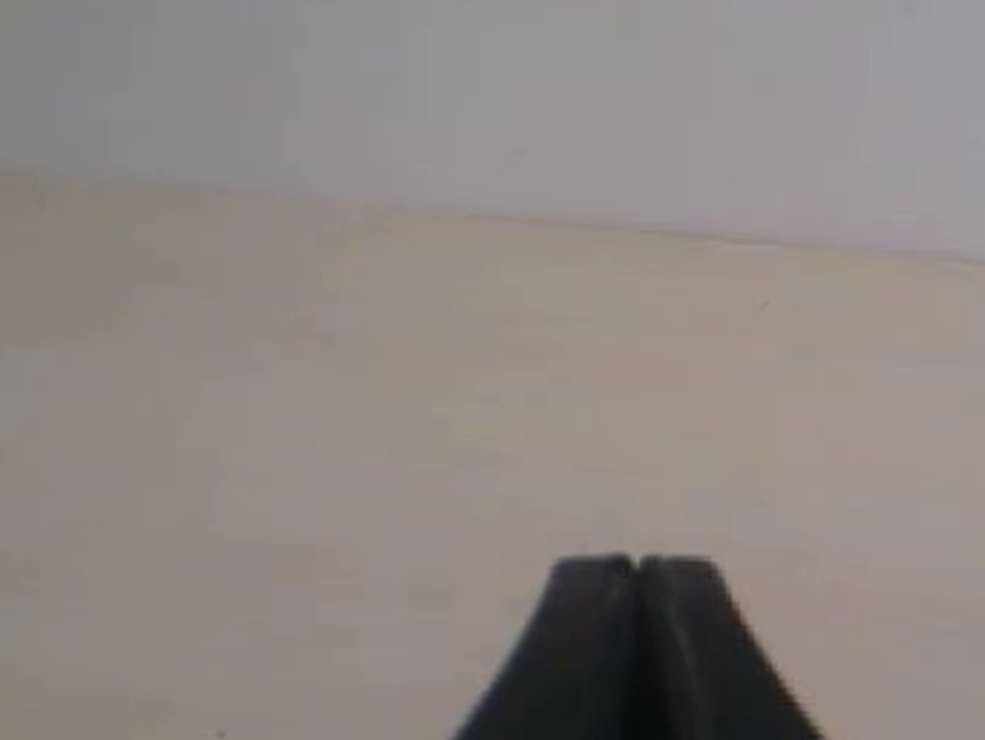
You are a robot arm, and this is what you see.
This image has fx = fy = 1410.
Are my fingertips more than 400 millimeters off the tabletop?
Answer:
no
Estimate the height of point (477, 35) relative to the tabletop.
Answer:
Point (477, 35) is 96 millimeters above the tabletop.
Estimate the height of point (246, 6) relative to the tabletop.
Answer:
Measured up from the tabletop, point (246, 6) is at 98 millimeters.
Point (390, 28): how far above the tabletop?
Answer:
Point (390, 28) is 95 millimeters above the tabletop.
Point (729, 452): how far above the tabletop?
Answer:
Relative to the tabletop, the height of point (729, 452) is 0 millimeters.
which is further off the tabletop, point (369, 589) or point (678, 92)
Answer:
Of point (369, 589) and point (678, 92), point (678, 92) is higher.
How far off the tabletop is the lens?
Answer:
The camera is 289 millimeters above the tabletop.
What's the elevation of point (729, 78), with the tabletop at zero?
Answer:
Point (729, 78) is 87 millimeters above the tabletop.
